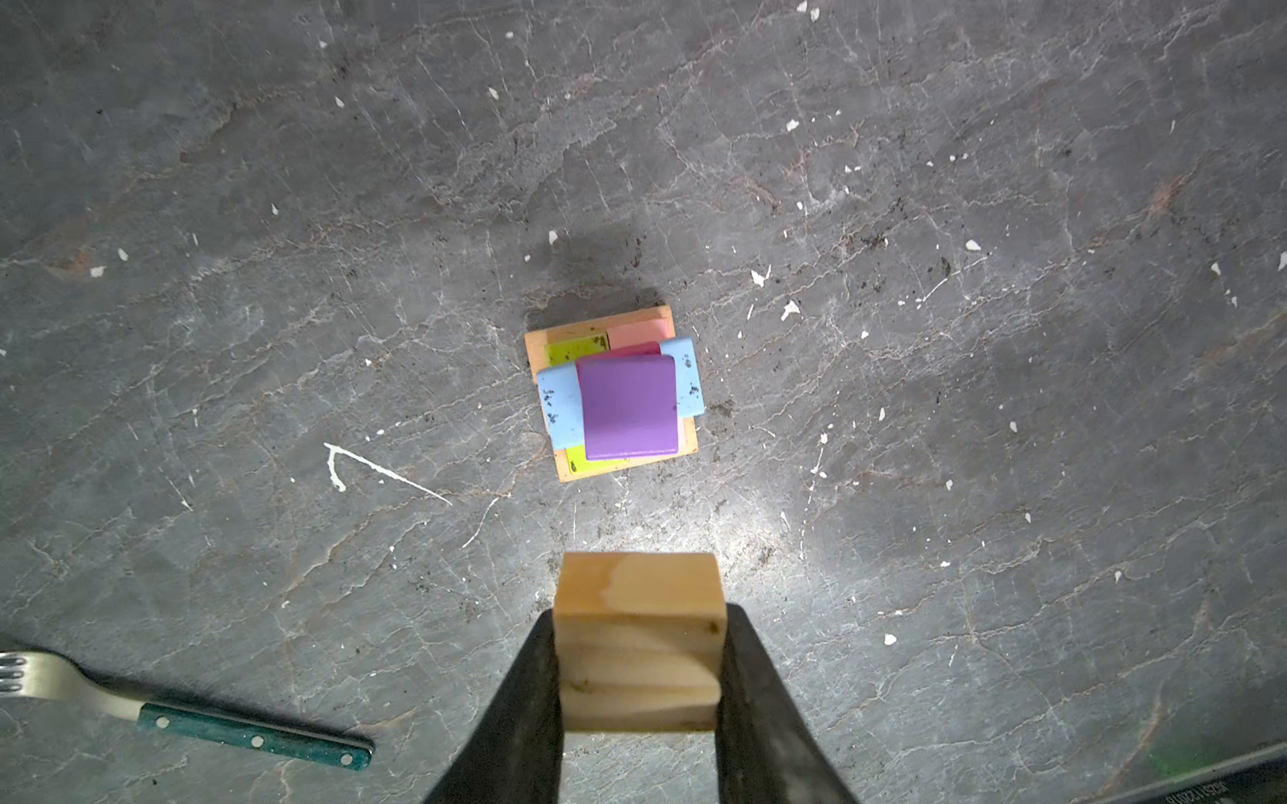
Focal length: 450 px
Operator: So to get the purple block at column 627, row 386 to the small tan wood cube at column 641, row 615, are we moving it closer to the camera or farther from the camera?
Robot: closer
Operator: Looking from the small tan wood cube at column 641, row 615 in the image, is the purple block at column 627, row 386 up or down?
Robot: up
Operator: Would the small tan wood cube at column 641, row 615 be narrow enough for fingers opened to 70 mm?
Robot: yep
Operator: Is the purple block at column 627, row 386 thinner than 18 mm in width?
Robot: nope
